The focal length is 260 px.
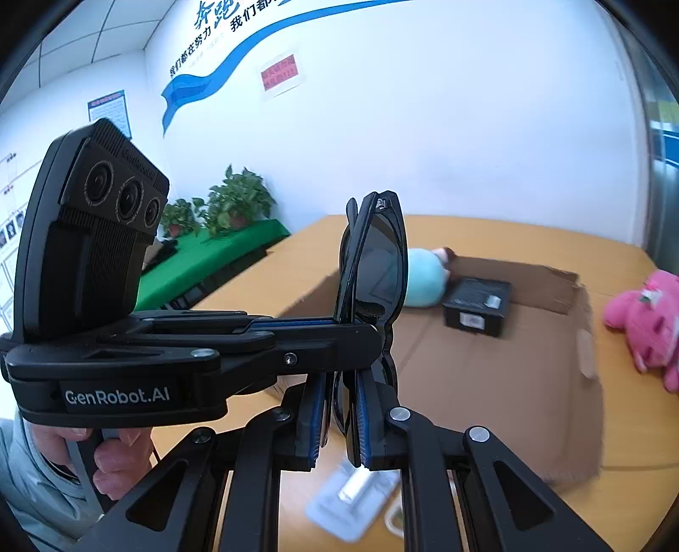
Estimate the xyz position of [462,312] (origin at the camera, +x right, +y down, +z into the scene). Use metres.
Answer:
(0.185, 0.027, 0.362)

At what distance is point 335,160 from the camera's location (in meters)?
0.962

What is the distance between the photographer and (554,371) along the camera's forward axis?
0.843ft

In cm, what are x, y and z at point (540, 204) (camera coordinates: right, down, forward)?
(65.0, -29.3, 61.8)

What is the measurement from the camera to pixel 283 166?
1118 mm

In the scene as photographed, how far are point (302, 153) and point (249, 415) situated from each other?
1057 millimetres

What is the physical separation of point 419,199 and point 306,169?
0.523m

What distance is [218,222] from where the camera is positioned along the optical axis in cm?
109.7

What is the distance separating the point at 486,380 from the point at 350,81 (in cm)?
100.7

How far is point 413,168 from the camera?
0.815 meters

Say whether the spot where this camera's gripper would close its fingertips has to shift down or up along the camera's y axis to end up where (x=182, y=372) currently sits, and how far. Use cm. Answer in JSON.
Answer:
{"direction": "up", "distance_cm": 1.8}

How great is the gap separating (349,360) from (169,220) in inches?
87.59

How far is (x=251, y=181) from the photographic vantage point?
1160mm

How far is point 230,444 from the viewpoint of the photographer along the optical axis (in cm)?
6.5

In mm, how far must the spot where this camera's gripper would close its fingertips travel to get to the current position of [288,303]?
457

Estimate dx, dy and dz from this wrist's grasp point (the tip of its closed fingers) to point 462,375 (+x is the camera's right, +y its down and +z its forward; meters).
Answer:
(0.163, 0.070, 0.180)

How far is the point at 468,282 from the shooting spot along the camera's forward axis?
1.340ft

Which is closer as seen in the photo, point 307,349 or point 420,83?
point 307,349

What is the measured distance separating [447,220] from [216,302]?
770 mm

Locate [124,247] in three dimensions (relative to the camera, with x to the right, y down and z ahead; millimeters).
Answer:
(-100, -22, 89)

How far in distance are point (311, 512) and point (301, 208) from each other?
1209mm

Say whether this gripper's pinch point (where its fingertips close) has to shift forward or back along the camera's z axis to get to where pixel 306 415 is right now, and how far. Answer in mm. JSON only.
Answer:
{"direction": "back", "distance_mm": 51}

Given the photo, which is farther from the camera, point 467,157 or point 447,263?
point 467,157

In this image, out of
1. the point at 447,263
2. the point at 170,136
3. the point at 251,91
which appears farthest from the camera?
the point at 170,136

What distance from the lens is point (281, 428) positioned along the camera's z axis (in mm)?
72

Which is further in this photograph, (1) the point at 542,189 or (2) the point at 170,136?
(2) the point at 170,136

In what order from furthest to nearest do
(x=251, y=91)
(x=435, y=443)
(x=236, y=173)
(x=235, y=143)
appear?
(x=236, y=173) → (x=235, y=143) → (x=251, y=91) → (x=435, y=443)
